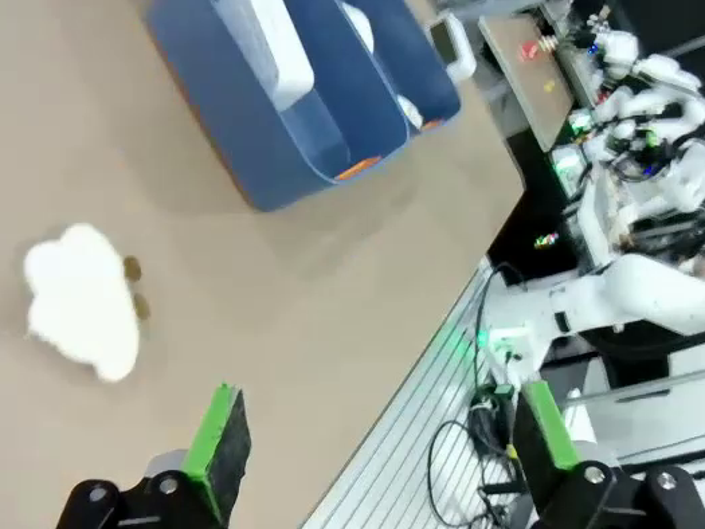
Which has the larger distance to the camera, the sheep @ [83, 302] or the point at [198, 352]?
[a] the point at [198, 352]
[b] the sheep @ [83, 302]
[a] the point at [198, 352]
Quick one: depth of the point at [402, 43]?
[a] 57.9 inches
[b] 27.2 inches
[b] 27.2 inches
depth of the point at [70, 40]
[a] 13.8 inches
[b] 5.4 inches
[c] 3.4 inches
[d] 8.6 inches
[a] 13.8 inches
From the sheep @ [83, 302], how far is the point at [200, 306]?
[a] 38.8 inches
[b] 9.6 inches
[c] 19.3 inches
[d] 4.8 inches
[d] 4.8 inches
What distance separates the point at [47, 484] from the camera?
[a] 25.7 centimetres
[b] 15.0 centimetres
[a] 25.7 centimetres
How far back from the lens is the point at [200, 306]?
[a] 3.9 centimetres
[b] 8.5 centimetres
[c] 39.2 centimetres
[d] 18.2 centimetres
[c] 39.2 centimetres
